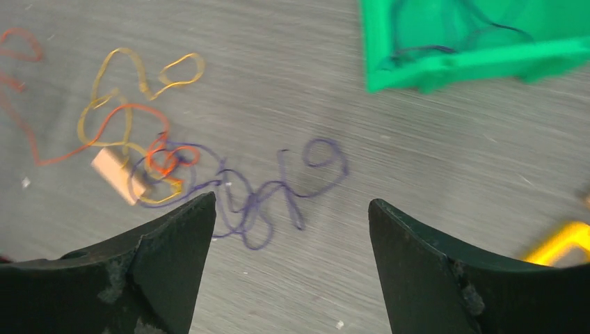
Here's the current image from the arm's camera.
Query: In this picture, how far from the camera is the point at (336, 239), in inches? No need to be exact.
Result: 12 inches
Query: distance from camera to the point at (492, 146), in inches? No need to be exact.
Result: 11 inches
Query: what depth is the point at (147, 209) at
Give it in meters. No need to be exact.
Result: 0.35 meters
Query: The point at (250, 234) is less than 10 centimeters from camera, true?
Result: no
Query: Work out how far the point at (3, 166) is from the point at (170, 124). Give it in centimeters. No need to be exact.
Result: 25 centimeters
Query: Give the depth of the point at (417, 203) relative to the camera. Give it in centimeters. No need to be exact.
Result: 29 centimeters
